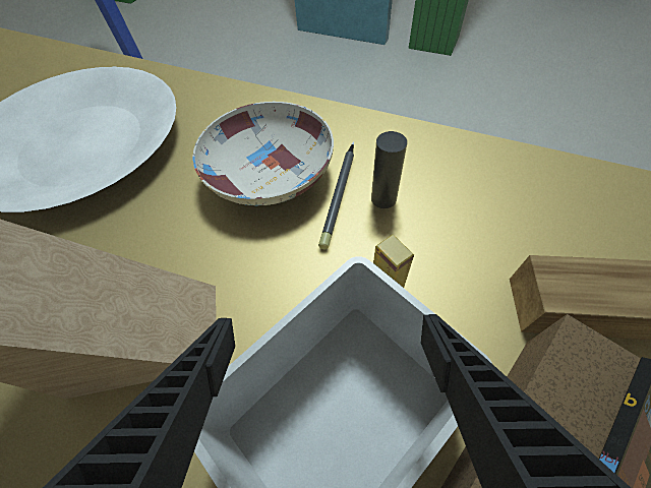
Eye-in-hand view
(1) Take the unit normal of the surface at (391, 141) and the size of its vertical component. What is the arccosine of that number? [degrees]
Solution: 0°.
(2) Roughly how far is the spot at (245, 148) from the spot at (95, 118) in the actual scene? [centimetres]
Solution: 19.9 centimeters.
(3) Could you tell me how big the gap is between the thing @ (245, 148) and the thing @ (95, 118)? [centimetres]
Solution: 4.4 centimeters.
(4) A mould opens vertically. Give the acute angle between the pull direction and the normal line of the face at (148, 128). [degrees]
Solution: 20°.
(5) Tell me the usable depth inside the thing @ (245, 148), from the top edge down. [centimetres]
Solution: 3.4 centimeters.
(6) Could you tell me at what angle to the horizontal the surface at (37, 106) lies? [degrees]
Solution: 27°.
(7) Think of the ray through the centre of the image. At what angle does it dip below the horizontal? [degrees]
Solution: 57°.
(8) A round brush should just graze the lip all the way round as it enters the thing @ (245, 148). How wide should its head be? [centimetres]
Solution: 12.7 centimeters.
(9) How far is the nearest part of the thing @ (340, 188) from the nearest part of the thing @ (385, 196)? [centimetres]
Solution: 2.6 centimeters.
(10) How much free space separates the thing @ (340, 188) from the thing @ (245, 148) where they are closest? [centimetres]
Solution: 1.7 centimeters.
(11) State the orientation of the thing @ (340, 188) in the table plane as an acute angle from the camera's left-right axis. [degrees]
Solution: 76°.
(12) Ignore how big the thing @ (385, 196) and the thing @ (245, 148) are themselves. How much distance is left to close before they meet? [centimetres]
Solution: 4.0 centimeters.
